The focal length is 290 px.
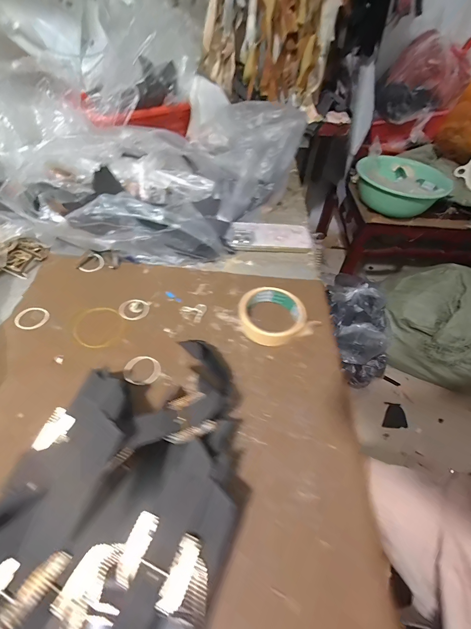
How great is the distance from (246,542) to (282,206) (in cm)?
60.0

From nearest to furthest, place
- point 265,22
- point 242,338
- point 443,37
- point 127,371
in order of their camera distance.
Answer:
point 127,371 → point 242,338 → point 265,22 → point 443,37

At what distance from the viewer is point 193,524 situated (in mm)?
231

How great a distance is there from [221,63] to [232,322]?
91.9cm

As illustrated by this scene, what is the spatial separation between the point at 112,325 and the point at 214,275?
17.7 cm

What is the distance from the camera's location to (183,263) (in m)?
0.50

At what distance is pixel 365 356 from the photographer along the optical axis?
101.6 centimetres

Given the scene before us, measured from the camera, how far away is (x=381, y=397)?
112.8 cm

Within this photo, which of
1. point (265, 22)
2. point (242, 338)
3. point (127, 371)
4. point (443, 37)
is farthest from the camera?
point (443, 37)

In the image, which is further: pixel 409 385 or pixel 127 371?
pixel 409 385

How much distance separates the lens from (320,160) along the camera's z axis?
128.5cm

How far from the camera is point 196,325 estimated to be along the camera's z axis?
1.355 ft

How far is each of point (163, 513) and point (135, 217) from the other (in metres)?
0.39

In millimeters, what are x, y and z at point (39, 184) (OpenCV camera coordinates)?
(-320, -212, 466)

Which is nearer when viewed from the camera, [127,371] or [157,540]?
[157,540]

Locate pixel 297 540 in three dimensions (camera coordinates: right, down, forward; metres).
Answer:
(0.057, 0.208, 0.264)

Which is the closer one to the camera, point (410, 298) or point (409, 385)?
point (410, 298)

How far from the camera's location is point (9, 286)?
446 millimetres

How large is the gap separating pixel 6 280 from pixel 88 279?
124 mm

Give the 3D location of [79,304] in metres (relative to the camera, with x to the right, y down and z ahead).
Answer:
(-0.236, -0.016, 0.432)

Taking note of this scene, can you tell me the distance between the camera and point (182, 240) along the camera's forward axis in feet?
1.55

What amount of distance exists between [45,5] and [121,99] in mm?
387

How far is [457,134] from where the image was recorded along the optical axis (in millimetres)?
1126
